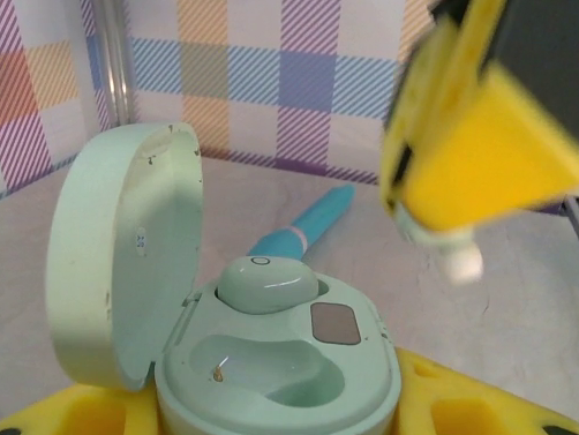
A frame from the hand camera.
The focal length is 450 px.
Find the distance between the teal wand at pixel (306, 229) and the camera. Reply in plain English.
Estimated at 0.482 m.
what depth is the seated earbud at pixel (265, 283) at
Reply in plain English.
Maybe 0.086 m.
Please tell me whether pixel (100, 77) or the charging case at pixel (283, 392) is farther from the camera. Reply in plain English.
Pixel (100, 77) is the more distant one.
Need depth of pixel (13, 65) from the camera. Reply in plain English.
Maybe 0.594 m.
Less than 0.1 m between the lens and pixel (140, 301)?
yes
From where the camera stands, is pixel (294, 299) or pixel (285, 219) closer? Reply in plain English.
Pixel (294, 299) is nearer.
